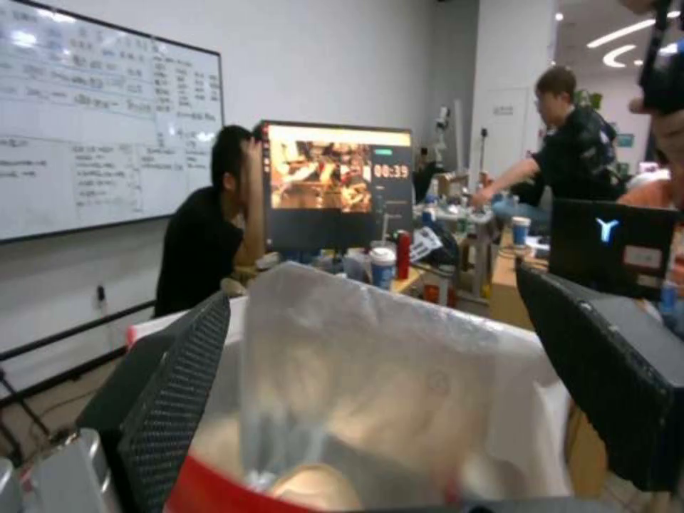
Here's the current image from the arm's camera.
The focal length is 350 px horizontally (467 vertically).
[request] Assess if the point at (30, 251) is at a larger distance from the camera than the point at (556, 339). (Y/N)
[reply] Y
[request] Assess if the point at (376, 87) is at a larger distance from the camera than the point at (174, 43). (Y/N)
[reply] Y
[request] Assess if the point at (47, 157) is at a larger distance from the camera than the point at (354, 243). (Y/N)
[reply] Y
